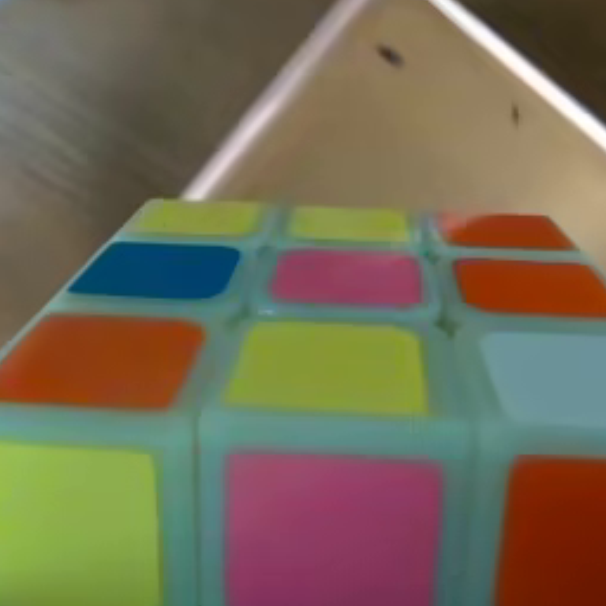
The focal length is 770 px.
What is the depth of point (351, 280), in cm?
8.1
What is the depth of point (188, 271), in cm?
8.2
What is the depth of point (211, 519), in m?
0.06
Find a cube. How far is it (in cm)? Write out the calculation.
Location: (332, 420)
Edges: (202, 472), (469, 472)
Span in the image = 469 − 202 = 267 px
True span ≈ 1.9 cm
Depth = focal length × true span ÷ span in the image = 770 × 1.9 ÷ 267 = 5.5 cm
